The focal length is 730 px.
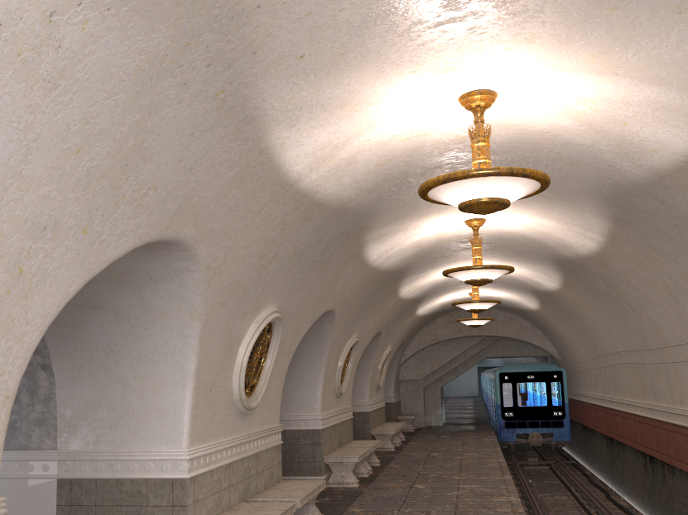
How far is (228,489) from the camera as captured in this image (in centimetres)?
752

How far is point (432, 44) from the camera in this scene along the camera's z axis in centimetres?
489

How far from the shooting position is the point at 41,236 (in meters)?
3.82

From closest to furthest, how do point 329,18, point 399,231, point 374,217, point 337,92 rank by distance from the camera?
point 329,18 < point 337,92 < point 374,217 < point 399,231

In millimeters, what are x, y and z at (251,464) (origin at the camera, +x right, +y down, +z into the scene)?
(-1068, 2383, 8360)

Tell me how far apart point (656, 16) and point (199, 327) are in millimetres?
4238

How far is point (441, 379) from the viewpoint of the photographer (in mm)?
26818

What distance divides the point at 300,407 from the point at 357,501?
2176 millimetres

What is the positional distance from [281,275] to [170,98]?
4.05 meters

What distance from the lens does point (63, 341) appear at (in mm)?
6665

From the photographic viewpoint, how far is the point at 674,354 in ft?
35.4

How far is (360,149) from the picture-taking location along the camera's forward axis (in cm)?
642

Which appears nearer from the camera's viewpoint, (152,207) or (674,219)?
(152,207)

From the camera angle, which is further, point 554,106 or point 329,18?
point 554,106

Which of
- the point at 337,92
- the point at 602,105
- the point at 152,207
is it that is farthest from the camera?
the point at 602,105

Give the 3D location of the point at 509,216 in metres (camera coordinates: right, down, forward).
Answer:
(2.29, -0.57, 10.28)

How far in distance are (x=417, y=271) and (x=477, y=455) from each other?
5.29 m

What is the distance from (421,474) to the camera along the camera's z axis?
1364 cm

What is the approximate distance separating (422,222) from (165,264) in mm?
4947

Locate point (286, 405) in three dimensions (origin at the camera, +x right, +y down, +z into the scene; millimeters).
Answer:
(-994, 2541, 12495)

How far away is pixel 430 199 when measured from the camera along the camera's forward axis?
5980 millimetres

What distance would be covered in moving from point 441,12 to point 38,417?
514 cm

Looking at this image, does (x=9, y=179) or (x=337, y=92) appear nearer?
(x=9, y=179)
